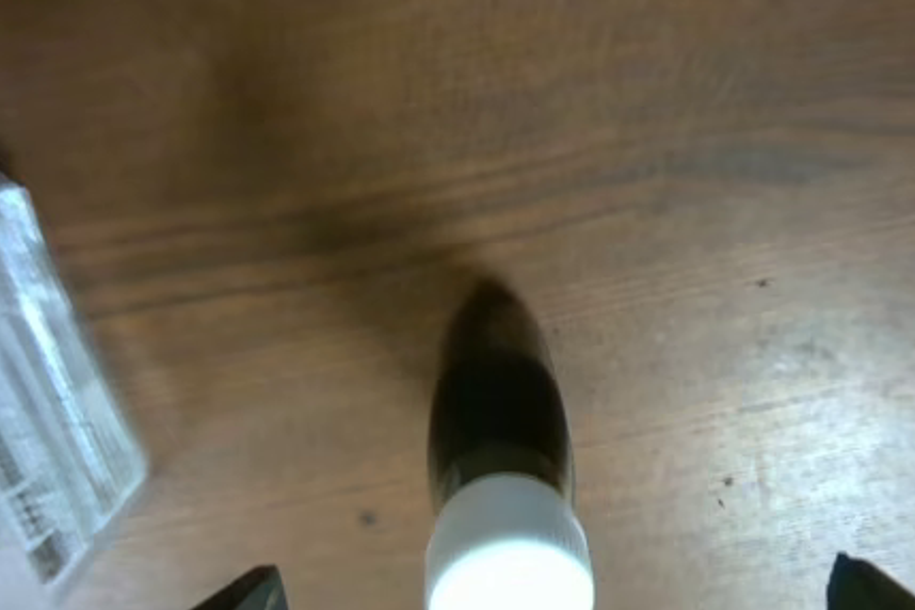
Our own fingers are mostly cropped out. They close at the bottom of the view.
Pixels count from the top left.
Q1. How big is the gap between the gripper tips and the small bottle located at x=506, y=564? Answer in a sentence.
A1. The small bottle located at x=506, y=564 sits 0.8 inches from the gripper's fingertips.

